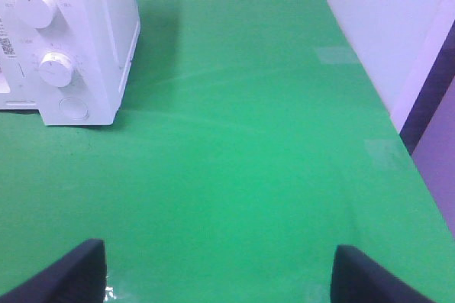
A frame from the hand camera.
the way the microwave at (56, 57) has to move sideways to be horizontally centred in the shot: right.
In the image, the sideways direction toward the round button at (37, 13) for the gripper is left.
